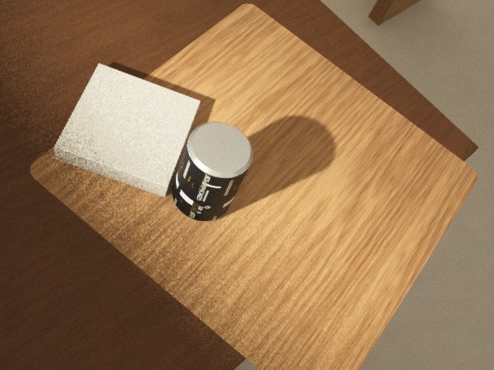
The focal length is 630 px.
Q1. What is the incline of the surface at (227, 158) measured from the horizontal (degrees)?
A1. 0 deg

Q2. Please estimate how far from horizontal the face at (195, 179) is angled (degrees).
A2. 90 deg

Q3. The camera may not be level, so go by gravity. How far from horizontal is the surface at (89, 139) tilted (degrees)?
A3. 0 deg

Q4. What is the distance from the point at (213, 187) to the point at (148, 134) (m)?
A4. 0.136m

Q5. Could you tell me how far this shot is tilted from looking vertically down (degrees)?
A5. 35 deg

